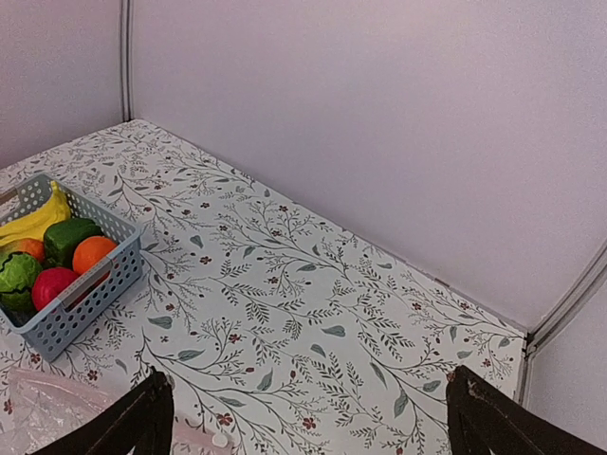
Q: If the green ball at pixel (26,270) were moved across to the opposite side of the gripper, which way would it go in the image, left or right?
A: Right.
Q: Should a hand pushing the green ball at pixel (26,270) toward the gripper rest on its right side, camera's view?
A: No.
